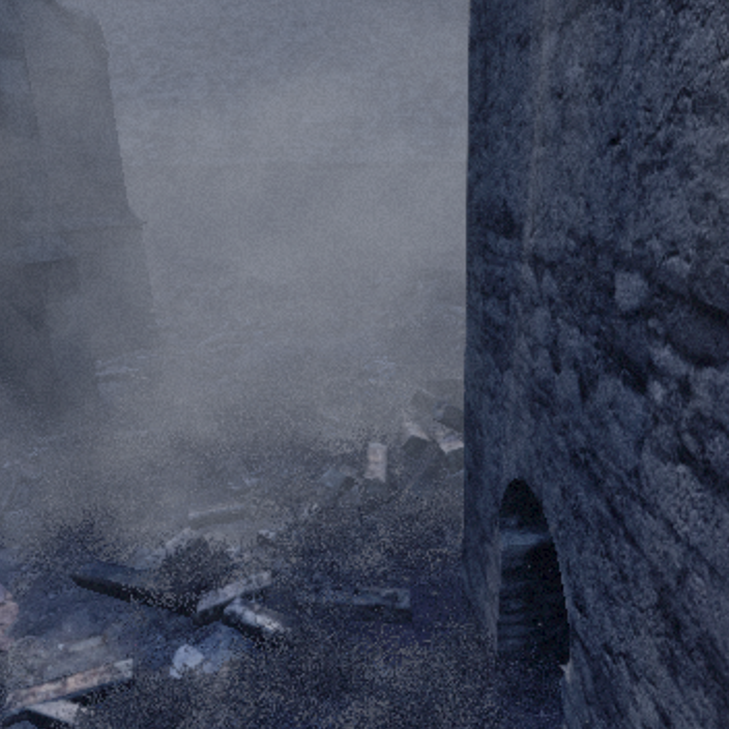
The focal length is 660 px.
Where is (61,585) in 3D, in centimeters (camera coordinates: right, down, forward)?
(-252, 186, 575)

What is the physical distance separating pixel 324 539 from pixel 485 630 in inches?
67.3

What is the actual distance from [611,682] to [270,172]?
19.7 meters

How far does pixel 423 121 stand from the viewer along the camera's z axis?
21.1 metres

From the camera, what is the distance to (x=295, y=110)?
2122 cm

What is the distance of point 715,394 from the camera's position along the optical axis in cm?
156

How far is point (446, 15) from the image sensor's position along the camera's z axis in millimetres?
23614

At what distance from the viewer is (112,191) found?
11.2m

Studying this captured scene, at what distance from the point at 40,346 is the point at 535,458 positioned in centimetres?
689

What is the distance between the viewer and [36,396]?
27.8 feet

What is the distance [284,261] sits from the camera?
769 inches

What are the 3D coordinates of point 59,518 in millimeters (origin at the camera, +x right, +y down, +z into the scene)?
(-2785, 1430, 6323)

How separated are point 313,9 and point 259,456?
69.0 feet

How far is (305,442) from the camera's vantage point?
7679mm

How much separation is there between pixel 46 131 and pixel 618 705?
11.1 m

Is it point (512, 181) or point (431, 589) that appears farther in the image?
point (431, 589)

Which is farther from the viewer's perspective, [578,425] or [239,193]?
[239,193]

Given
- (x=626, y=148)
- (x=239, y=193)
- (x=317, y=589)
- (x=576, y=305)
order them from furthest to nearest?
(x=239, y=193), (x=317, y=589), (x=576, y=305), (x=626, y=148)

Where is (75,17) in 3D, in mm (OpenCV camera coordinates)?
(-4304, -5223, 10533)

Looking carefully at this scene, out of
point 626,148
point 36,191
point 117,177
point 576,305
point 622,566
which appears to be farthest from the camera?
point 117,177

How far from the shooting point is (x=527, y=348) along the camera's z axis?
3.15m

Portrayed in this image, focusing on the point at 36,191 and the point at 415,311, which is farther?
the point at 415,311

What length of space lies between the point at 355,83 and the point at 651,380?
22.0 meters
